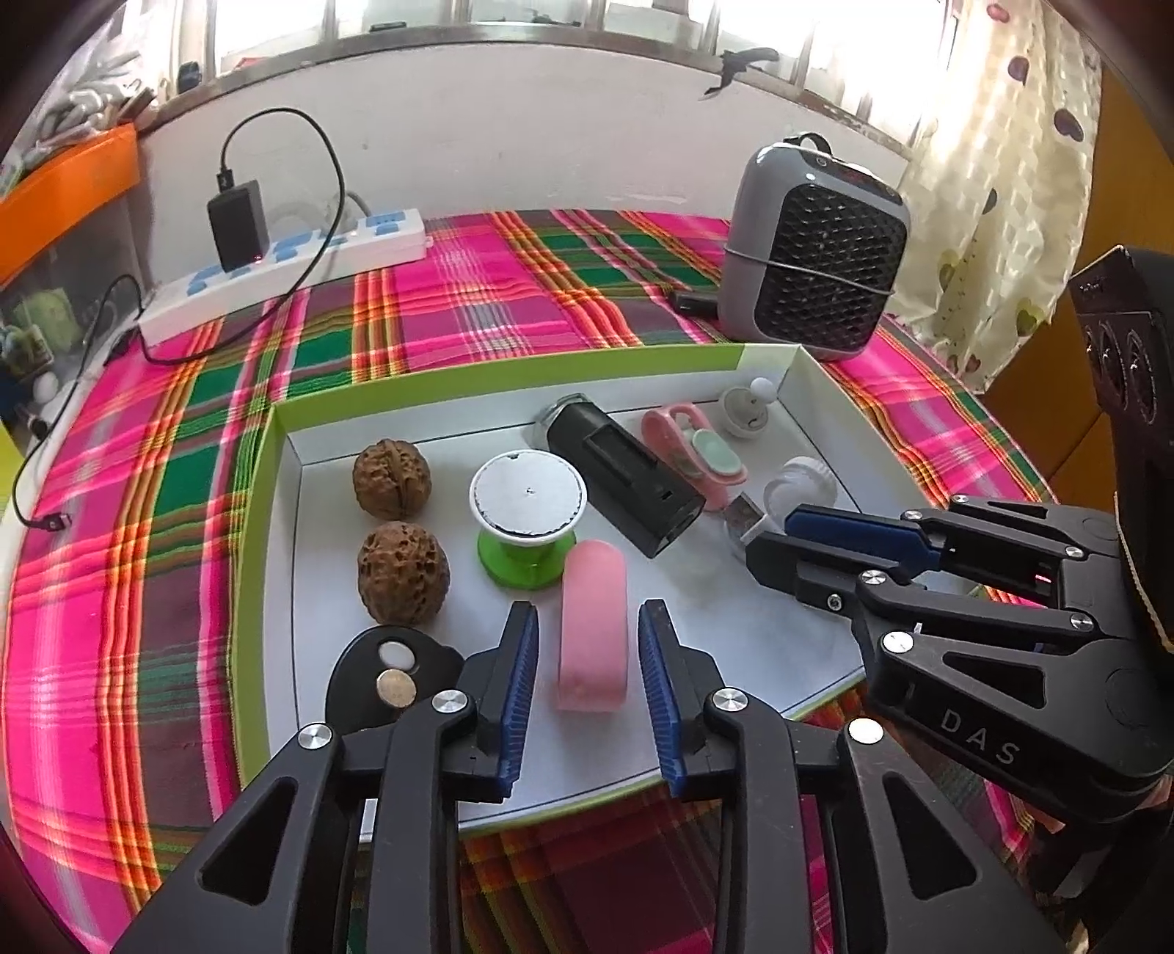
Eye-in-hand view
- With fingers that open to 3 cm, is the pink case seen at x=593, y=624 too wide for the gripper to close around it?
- No
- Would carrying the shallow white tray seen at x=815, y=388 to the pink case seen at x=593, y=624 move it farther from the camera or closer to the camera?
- Closer
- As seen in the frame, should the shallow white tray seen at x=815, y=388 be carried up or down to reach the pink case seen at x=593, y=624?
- Down
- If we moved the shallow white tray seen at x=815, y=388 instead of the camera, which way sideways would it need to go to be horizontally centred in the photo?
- Left
